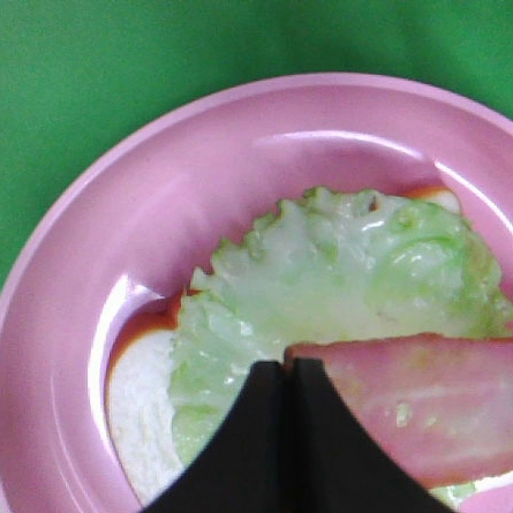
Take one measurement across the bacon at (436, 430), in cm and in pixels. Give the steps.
Real size ≈ 3.7 cm
Endpoints: (429, 334), (441, 485)
Size in the image = √((441 − 429)² + (485 − 334)²) = 151 px
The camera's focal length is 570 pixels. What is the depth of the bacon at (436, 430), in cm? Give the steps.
Distance = focal length × real size ÷ size in the image = 570 × 3.7 ÷ 151 = 14.0 cm
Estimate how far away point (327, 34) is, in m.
0.20
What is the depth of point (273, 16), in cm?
19.3
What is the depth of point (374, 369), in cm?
13.5
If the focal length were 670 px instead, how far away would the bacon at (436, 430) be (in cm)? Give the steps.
Distance = focal length × real size ÷ size in the image = 670 × 3.7 ÷ 151 = 16.4 cm
